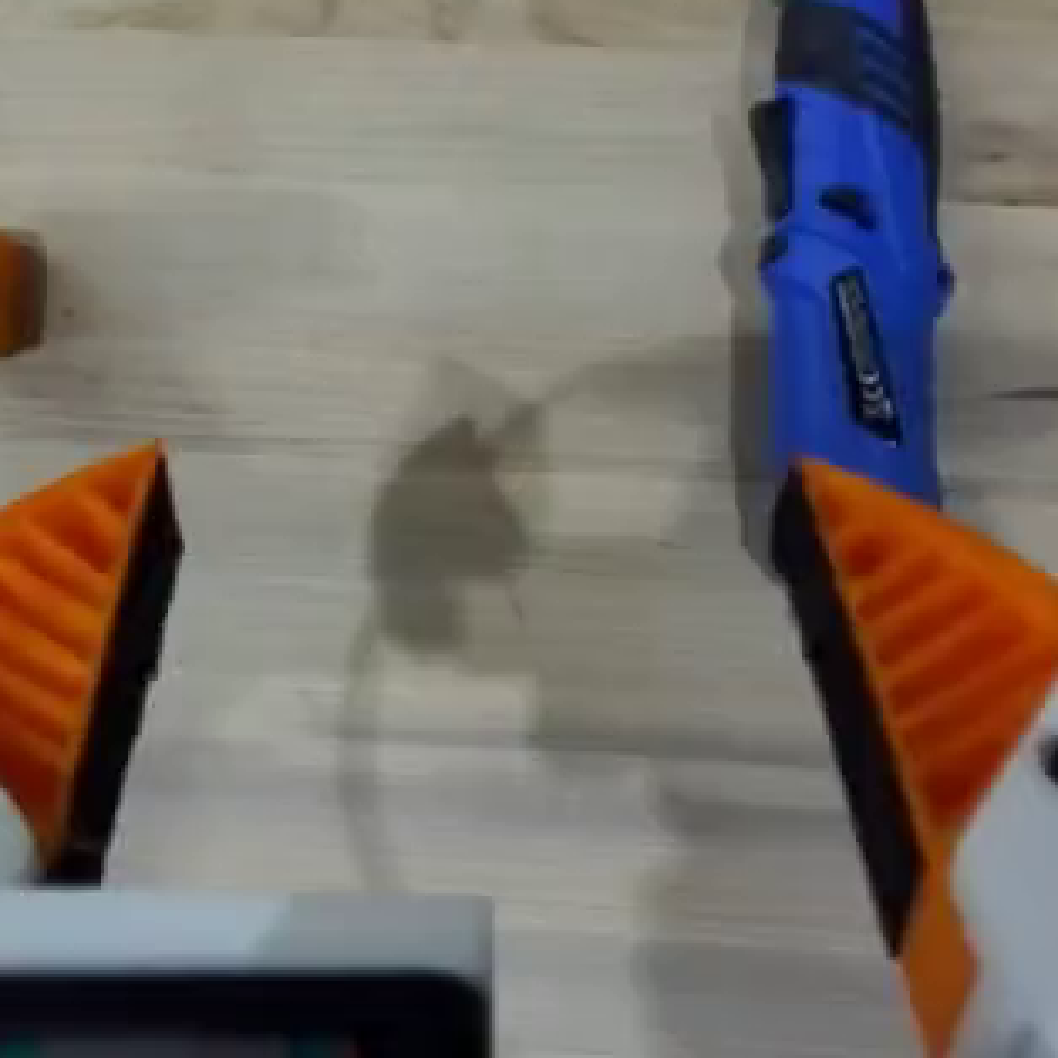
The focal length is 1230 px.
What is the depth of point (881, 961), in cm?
38.8
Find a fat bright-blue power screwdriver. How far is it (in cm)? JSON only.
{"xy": [850, 183], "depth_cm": 35.3}
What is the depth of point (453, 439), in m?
0.40
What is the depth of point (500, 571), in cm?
39.6
